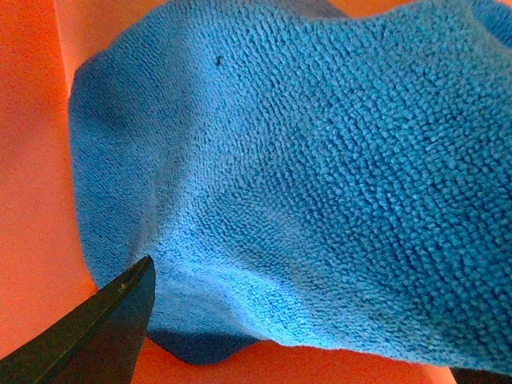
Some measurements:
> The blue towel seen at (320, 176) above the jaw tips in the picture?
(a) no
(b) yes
(b) yes
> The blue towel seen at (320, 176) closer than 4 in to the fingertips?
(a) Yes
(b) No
(a) Yes
